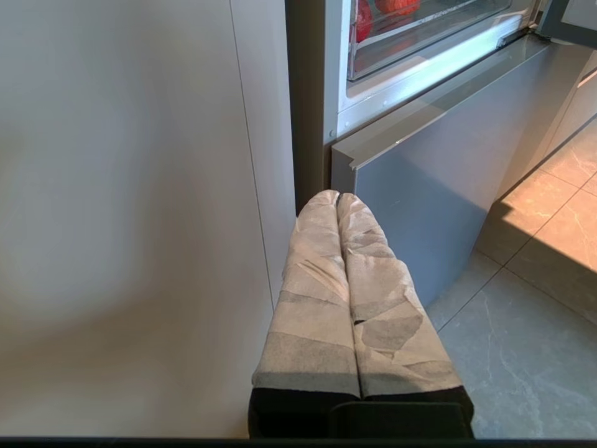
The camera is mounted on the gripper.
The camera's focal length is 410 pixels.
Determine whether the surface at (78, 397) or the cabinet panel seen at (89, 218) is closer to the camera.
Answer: cabinet panel seen at (89, 218)
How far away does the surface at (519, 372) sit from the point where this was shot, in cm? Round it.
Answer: 110
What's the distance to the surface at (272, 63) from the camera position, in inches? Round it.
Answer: 17
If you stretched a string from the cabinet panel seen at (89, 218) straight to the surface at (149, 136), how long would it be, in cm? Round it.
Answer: 9
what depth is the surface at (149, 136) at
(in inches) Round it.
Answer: 14
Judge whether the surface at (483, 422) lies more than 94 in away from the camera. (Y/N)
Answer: N
